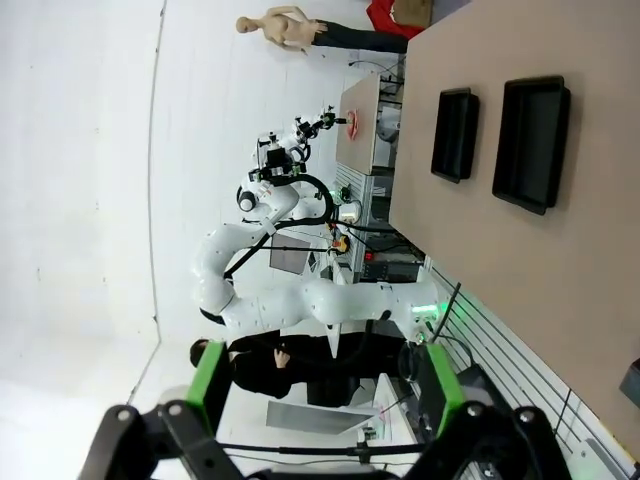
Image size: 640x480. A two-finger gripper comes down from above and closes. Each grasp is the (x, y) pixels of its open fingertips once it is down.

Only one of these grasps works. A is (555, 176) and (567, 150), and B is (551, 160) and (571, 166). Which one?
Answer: B

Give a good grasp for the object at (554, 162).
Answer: [[522, 213], [526, 188]]

